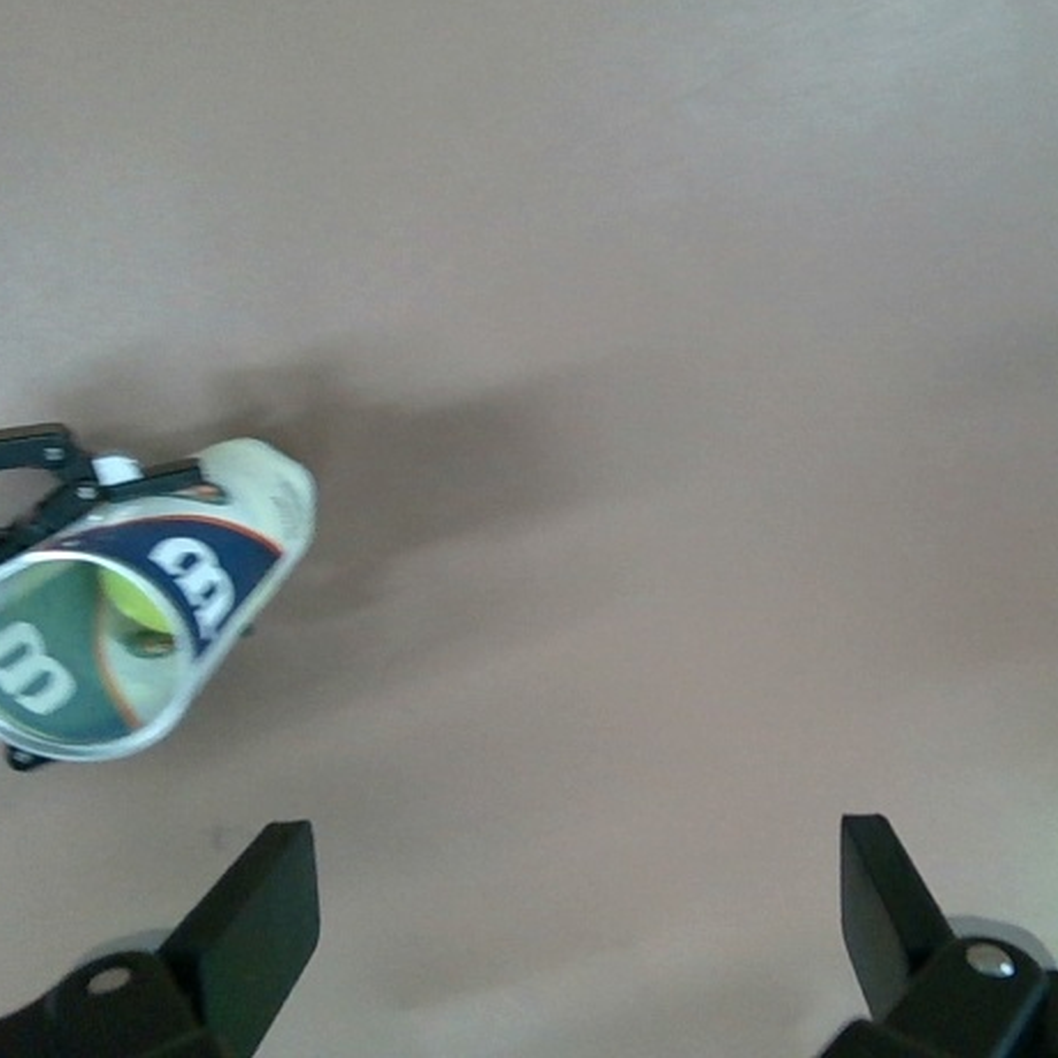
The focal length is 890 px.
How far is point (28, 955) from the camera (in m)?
0.579
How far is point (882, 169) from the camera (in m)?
0.459
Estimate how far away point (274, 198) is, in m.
0.448
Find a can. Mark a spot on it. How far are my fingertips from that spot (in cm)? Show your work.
Where the fingertips would meet: at (579, 833), depth: about 16.4 cm
Can: at (77, 649), depth: about 33.9 cm
Ahead = object depth - fingertip depth = 33.9 - 16.4 = 17.5 cm
Right of the fingertips: about -20.5 cm
Down from the fingertips: about -0.6 cm
Straight-line distance = sqrt(ahead^2 + right^2 + down^2) = sqrt(17.5^2 + (-20.5)^2 + (-0.6)^2) = 27.0 cm
